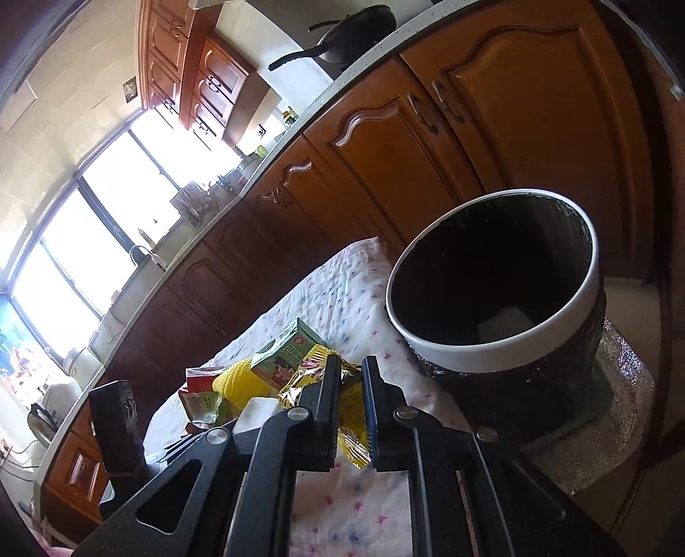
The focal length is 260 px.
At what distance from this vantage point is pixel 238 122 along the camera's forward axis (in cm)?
147.4

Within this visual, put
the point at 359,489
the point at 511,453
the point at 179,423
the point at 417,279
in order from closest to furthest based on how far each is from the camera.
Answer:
the point at 511,453, the point at 359,489, the point at 417,279, the point at 179,423

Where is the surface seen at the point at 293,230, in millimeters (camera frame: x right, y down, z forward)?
(-286, -334, 1351)

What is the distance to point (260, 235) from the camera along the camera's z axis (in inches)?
59.96

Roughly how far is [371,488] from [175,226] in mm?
2063

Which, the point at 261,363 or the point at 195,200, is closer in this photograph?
the point at 261,363

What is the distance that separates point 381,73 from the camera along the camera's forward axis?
41.8cm

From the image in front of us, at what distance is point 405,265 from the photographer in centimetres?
26.0

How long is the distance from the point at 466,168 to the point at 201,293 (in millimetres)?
1448

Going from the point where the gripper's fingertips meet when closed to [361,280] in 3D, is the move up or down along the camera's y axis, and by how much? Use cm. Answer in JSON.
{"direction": "up", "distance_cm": 5.3}

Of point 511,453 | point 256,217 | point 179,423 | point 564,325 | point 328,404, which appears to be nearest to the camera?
point 511,453

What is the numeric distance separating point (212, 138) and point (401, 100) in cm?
178.9

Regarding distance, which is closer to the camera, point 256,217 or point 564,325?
point 564,325

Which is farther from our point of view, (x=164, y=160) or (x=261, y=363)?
(x=164, y=160)

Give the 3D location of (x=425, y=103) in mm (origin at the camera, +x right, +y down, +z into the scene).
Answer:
(164, -399, 431)

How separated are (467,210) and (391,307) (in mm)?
142

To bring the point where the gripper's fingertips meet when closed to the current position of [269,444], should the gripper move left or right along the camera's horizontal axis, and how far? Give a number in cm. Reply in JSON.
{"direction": "left", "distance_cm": 2.3}

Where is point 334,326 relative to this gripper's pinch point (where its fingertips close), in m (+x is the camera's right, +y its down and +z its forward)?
(-0.017, 0.002, 0.183)

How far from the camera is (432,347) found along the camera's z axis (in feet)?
0.509

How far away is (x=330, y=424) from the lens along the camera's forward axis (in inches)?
3.20

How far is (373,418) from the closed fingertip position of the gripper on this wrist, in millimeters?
49

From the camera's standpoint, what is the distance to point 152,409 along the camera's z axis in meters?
1.209

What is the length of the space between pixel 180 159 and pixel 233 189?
664mm

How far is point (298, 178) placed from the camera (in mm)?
945

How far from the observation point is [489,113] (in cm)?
36.8

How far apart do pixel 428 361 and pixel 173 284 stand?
60.64 inches

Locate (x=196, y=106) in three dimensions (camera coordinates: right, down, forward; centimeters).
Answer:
(-106.6, -131.6, 127.6)
